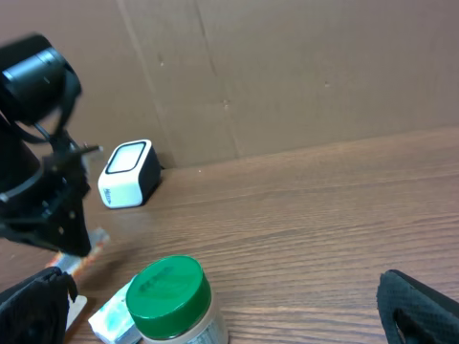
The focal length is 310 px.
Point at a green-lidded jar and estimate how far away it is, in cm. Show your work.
Location: (172, 307)
Endpoints: (134, 321), (213, 294)
Apparent size = sqrt((213 - 134)**2 + (321 - 294)**2) = 83 px
True size ~ 6.2 cm
Depth = focal length * true size / apparent size = 310 * 6.2 / 83 = 23.2 cm
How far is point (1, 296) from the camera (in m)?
0.072
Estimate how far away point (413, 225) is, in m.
0.356
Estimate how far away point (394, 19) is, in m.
0.490
